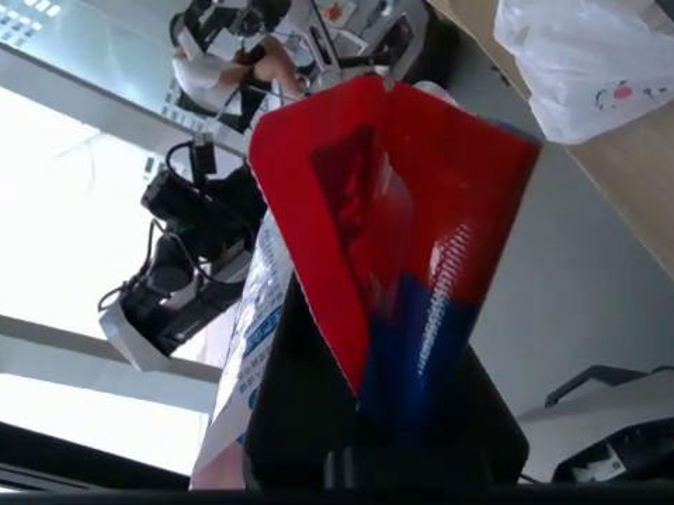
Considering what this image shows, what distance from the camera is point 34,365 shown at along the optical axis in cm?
179.2

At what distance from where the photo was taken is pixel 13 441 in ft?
0.926

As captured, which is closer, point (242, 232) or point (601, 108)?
point (601, 108)

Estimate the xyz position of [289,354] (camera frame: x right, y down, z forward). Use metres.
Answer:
(-0.008, 0.018, 0.079)

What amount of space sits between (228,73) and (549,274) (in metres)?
2.247

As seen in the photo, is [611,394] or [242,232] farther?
[611,394]

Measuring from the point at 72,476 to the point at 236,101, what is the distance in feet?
9.760

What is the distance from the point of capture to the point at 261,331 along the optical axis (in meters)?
0.113

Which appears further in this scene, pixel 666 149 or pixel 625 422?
pixel 625 422

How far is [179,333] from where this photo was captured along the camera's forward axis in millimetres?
671

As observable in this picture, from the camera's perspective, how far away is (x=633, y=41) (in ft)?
1.241

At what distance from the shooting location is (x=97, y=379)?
190.4 centimetres

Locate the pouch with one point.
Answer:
[400,230]

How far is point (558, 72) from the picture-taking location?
432 mm

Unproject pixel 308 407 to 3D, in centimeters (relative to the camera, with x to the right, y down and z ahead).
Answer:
(-0.4, 2.4, 7.1)

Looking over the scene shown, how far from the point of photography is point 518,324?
137.4 cm

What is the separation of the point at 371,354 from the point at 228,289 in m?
0.568

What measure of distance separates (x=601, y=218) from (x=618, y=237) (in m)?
0.077
